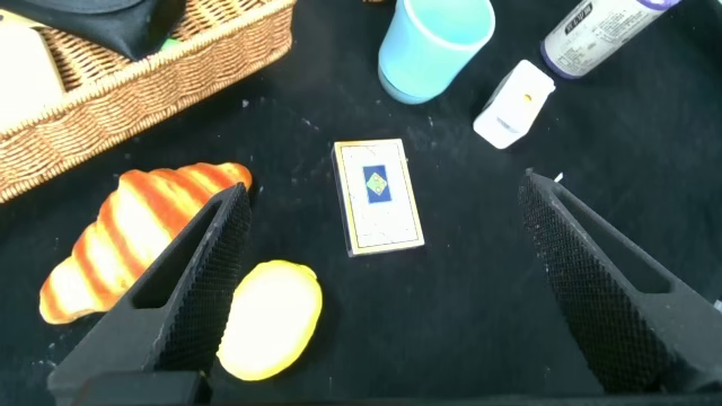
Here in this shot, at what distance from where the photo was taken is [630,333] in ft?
0.241

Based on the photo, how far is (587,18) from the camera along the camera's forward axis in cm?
37.0

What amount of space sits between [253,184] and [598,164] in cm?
37.1

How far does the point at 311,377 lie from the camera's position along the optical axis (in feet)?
0.866

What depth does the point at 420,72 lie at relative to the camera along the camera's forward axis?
31.0cm

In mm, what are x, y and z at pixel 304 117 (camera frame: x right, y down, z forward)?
(-45, -76, 332)

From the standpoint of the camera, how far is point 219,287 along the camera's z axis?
92mm

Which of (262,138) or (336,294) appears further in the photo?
(262,138)

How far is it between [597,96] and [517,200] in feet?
0.654

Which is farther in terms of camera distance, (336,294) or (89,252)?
(336,294)

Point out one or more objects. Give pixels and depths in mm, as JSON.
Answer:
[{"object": "lemon", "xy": [269, 318], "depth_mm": 221}, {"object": "card box", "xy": [378, 195], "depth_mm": 306}]

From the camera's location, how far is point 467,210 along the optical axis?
13.46 inches

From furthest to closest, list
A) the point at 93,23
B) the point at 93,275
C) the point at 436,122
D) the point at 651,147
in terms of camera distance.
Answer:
the point at 651,147, the point at 436,122, the point at 93,23, the point at 93,275

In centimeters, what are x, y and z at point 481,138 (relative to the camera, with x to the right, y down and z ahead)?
(13.1, -6.5, 37.4)

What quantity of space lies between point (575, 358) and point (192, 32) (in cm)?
44.5

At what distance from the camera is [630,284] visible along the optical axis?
0.077 m

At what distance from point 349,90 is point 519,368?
0.290 metres

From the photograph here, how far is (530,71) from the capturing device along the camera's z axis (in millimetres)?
364
